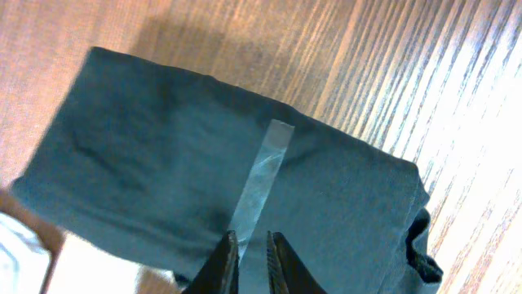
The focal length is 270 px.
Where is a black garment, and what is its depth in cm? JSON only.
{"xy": [134, 175], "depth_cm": 13.3}
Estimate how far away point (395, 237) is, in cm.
13.2
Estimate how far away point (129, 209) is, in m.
0.131
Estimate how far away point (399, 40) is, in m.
0.164
